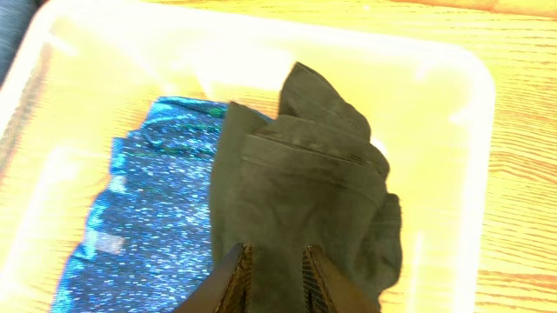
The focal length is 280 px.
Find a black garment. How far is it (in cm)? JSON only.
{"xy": [300, 196], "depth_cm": 17.8}
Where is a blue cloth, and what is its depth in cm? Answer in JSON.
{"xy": [140, 263], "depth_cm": 20.0}
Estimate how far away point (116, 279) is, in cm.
19.9
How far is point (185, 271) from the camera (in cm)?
19.7
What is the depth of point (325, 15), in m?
0.316
